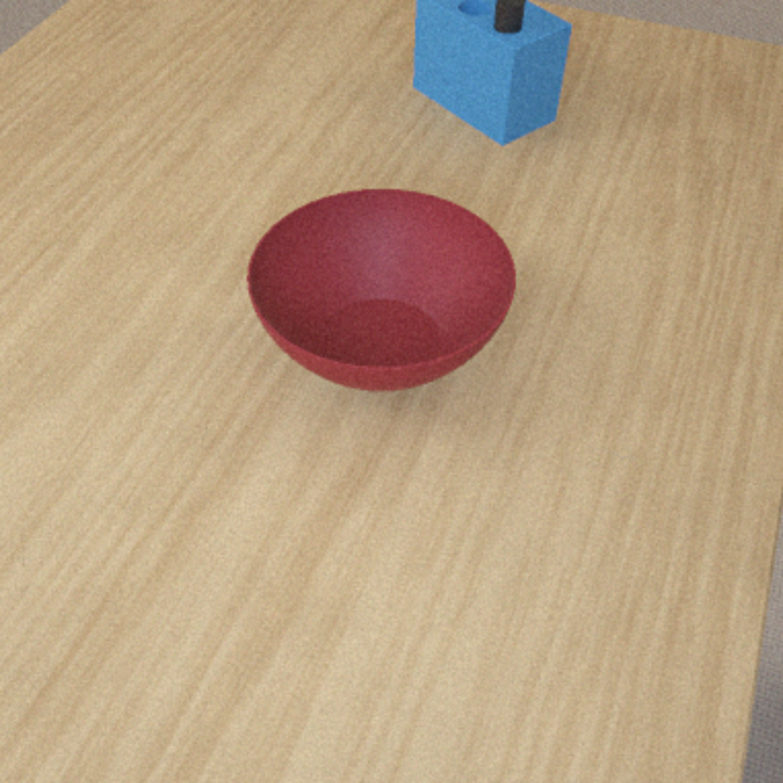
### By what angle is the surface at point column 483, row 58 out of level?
90 degrees.

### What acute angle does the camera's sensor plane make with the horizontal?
41 degrees.

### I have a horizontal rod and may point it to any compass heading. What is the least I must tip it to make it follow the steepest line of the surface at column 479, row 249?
67 degrees.

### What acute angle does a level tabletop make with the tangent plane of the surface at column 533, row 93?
90 degrees.

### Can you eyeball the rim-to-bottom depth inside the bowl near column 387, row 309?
0.05 metres.

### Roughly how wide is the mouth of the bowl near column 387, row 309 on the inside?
0.13 metres.

